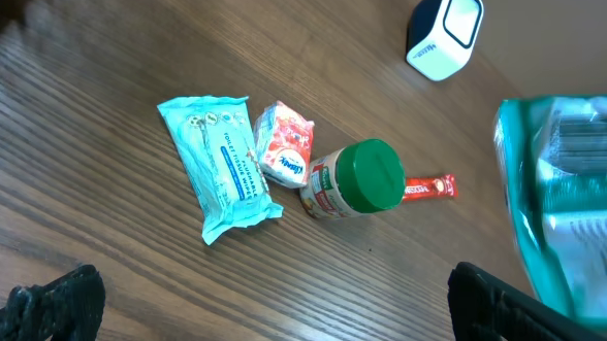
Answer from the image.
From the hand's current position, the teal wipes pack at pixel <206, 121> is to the left.
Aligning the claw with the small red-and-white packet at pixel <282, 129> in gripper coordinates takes 0.5 centimeters right and 3.7 centimeters down.
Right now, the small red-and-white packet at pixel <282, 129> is 23.3 centimeters from the gripper tips.
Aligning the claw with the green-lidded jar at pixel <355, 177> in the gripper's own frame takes 6.6 centimeters right and 6.2 centimeters down.
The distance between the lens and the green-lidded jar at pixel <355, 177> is 28.3 centimeters.
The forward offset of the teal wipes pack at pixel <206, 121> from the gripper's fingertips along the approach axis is 20.1 centimeters.
